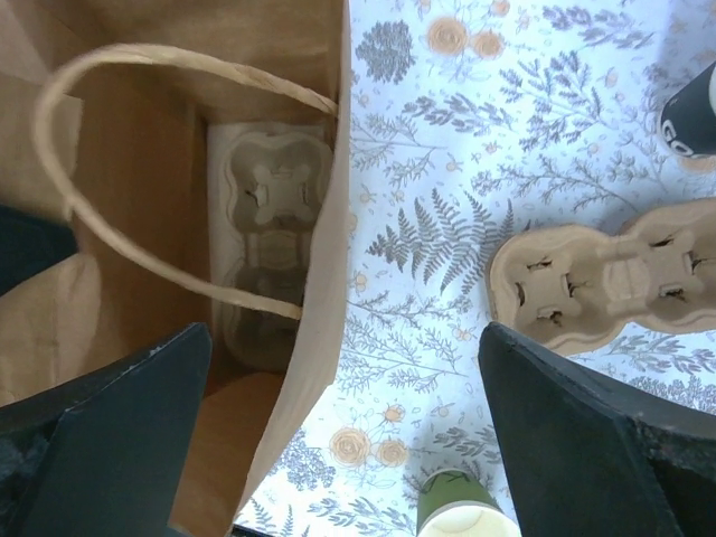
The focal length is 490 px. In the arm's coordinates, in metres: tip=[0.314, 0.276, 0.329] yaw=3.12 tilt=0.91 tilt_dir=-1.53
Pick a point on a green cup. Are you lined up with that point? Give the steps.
Green cup: pixel (460, 511)
Where the gripper would land if lowered straight down: (374, 302)
Gap right in the image ≈ 0.067 m
Gap up in the image ≈ -0.156 m
Image right, in the arm's axes = (cos(yaw), sin(yaw)) = (cos(3.12), sin(3.12)) = (-1.000, 0.022)
Image up, in the arm's axes = (-sin(yaw), cos(yaw)) = (-0.022, -1.000)
Move = gap right × image right + gap up × image up = 0.067 × (-1.000, 0.022) + (-0.156) × (-0.022, -1.000) = (-0.064, 0.157) m
Target = tip + move = (0.314, 0.276) + (-0.064, 0.157) = (0.250, 0.433) m
Distance to move = √((-0.064)² + 0.157²) = 0.170 m
Lined up (within 0.02 m)? 0.170 ≥ 0.02, so no
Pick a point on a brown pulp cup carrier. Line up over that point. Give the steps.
Brown pulp cup carrier: pixel (670, 276)
Where the gripper would land if lowered straight down: (374, 302)
Gap right in the image ≈ 0.265 m
Gap up in the image ≈ 0.024 m
Image right, in the arm's axes = (cos(yaw), sin(yaw)) = (cos(3.12), sin(3.12)) = (-1.000, 0.022)
Image up, in the arm's axes = (-sin(yaw), cos(yaw)) = (-0.022, -1.000)
Move = gap right × image right + gap up × image up = 0.265 × (-1.000, 0.022) + 0.024 × (-0.022, -1.000) = (-0.266, -0.018) m
Target = tip + move = (0.314, 0.276) + (-0.266, -0.018) = (0.048, 0.258) m
Distance to move = √((-0.266)² + (-0.018)²) = 0.267 m
Lined up already (within 0.02 m)? 0.267 ≥ 0.02, so no
